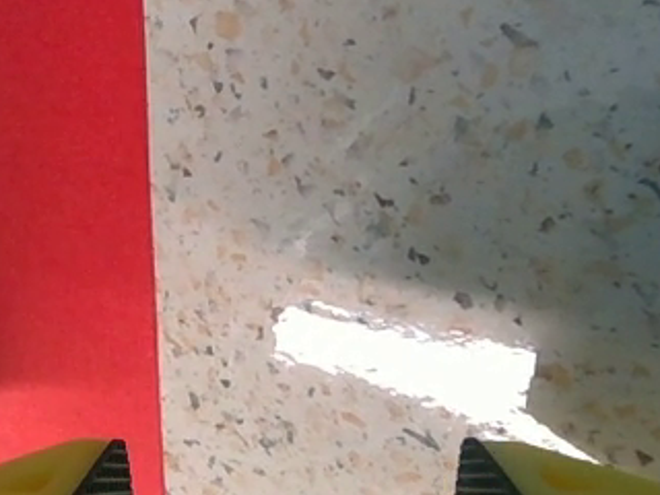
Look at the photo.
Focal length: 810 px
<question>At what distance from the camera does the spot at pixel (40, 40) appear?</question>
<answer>12.5 cm</answer>
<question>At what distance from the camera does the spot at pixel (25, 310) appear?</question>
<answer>14.8 cm</answer>
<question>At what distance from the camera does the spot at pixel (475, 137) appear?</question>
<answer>9.6 cm</answer>
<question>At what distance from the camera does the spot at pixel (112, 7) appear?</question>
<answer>11.8 cm</answer>
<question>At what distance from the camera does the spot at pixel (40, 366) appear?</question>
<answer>15.2 cm</answer>
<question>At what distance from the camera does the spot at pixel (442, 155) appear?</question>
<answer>9.9 cm</answer>
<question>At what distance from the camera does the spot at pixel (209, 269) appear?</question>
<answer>12.6 cm</answer>
